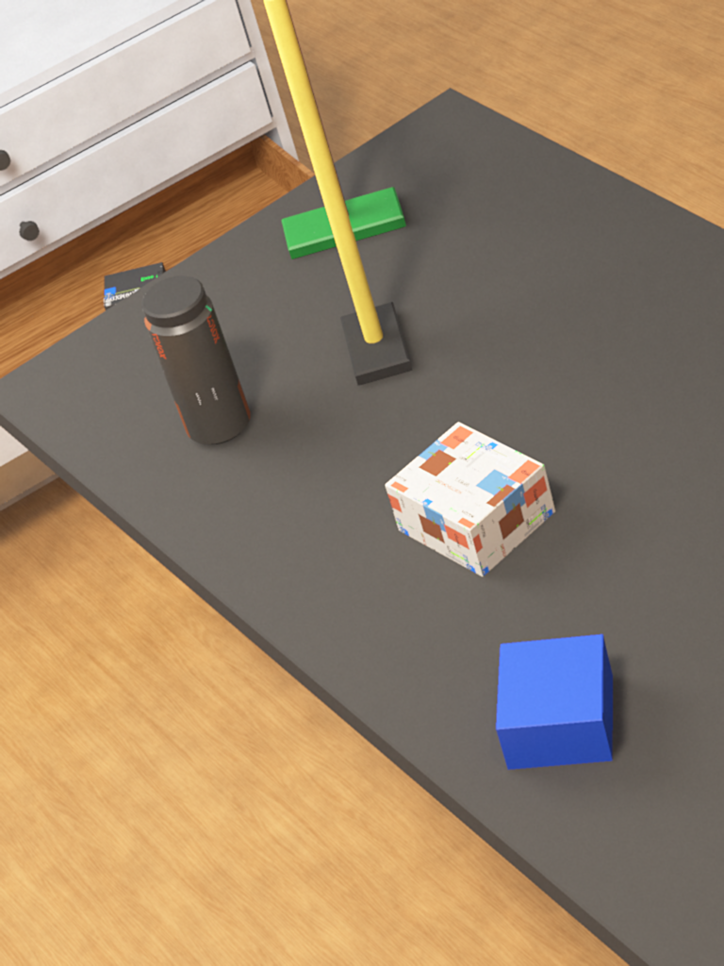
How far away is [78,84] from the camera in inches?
119.61

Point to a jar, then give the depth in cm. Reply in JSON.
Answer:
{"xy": [195, 359], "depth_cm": 198.7}

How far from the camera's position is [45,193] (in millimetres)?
3096

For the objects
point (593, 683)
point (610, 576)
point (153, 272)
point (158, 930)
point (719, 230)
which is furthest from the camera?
point (153, 272)

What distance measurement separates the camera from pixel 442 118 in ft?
7.72

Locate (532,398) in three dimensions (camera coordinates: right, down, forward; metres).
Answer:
(0.149, -0.074, 2.006)

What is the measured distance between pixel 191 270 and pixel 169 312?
12.20 inches

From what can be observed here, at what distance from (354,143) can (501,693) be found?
223.5 centimetres

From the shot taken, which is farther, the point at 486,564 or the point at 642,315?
the point at 642,315

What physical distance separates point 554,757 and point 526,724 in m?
0.04

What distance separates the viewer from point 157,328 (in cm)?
197.3

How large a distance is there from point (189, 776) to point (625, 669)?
1.22m

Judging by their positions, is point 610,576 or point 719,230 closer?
point 610,576

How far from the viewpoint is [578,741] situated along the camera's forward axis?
1.68 meters

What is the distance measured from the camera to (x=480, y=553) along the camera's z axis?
1.85 metres

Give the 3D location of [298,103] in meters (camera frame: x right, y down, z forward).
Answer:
(-0.053, -0.316, 1.915)

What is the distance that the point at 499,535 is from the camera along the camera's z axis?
1.85 meters

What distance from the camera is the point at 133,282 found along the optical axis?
3.19 metres
